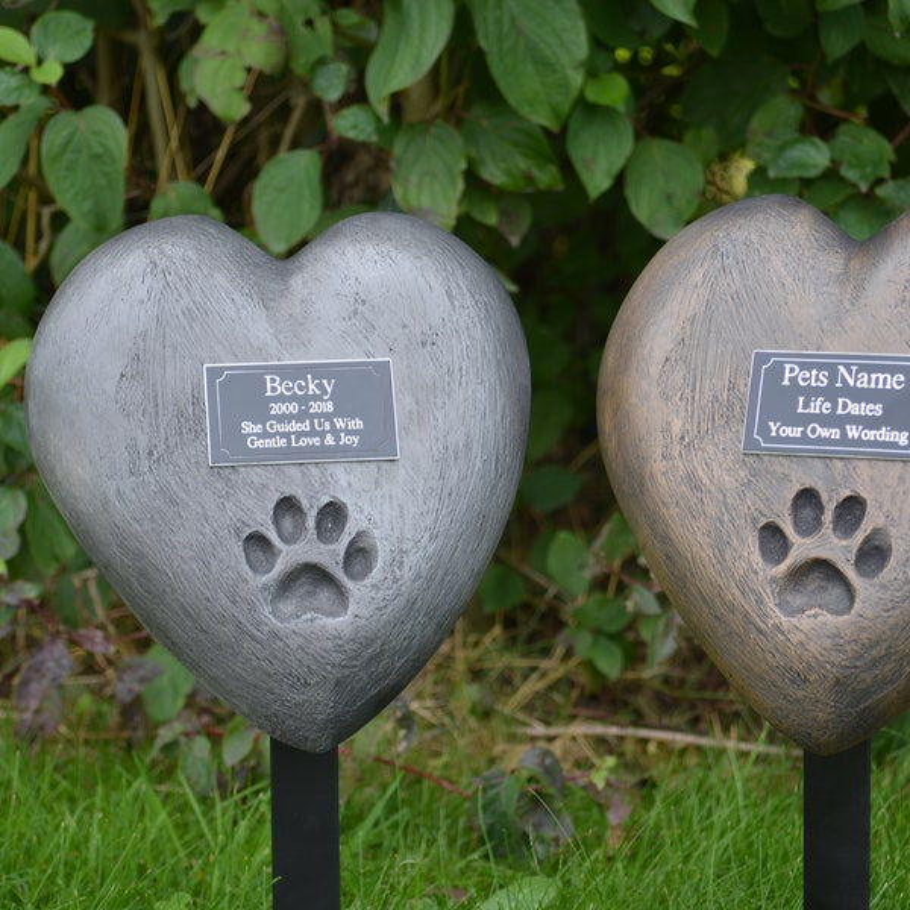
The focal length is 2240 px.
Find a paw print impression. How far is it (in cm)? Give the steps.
Pixel: (308, 560)
Edges: (251, 571), (376, 548)
Size in pixels = sqrt((376 - 251)**2 + (571 - 548)**2) = 127 px
Physical size ~ 5.1 cm
Depth = focal length * physical size / size in pixels = 2240 * 5.1 / 127 = 90.0 cm
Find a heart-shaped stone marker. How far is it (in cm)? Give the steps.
Pixel: (290, 528)
Edges: (172, 219), (404, 683)
Size in pixels = sqrt((404 - 172)**2 + (683 - 219)**2) = 519 px
Physical size ~ 21.0 cm
Depth = focal length * physical size / size in pixels = 2240 * 21.0 / 519 = 90.6 cm
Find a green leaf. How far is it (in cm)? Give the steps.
Pixel: (87, 164)
Edges: (78, 112), (97, 229)
Size in pixels = sqrt((97 - 78)**2 + (229 - 112)**2) = 119 px
Physical size ~ 5.9 cm
Depth = focal length * physical size / size in pixels = 2240 * 5.9 / 119 = 111.1 cm
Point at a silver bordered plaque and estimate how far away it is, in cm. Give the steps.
Pixel: (301, 411)
Edges: (207, 413), (395, 410)
Size in pixels = sqrt((395 - 207)**2 + (413 - 410)**2) = 188 px
Physical size ~ 7.6 cm
Depth = focal length * physical size / size in pixels = 2240 * 7.6 / 188 = 90.6 cm
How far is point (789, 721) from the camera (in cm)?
90.2
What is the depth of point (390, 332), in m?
0.913
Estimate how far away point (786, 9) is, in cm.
118.6
